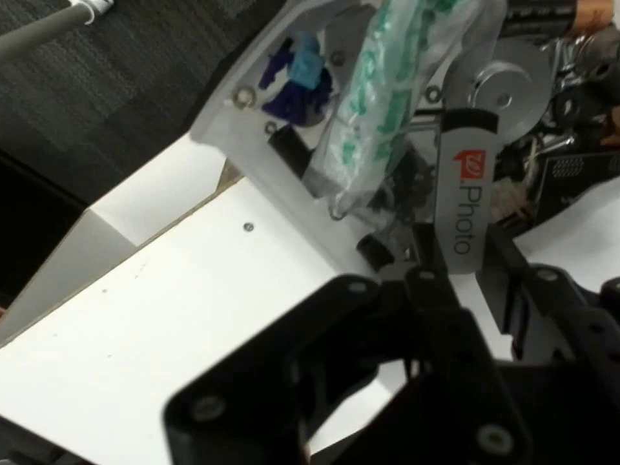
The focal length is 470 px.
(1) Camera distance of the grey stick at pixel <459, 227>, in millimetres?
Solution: 160 mm
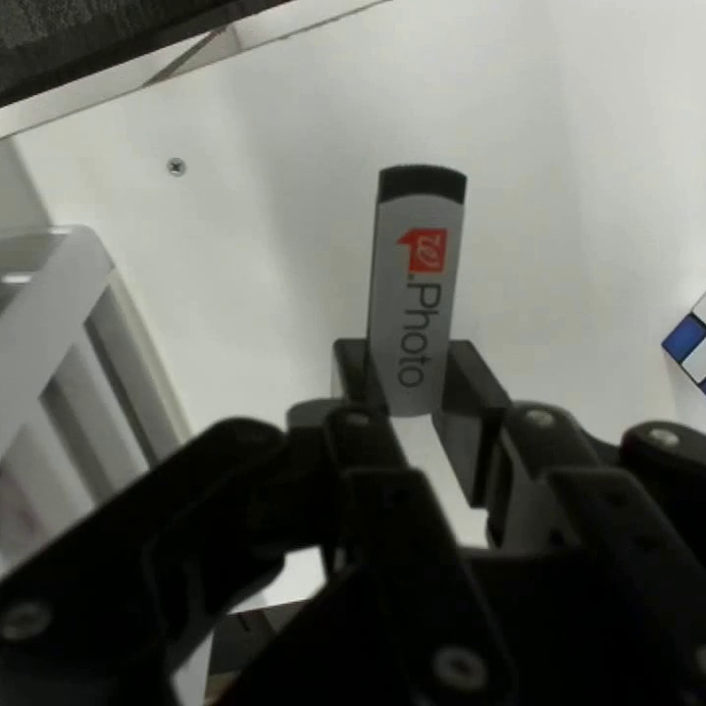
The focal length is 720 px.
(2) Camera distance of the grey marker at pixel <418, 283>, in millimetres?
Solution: 155 mm
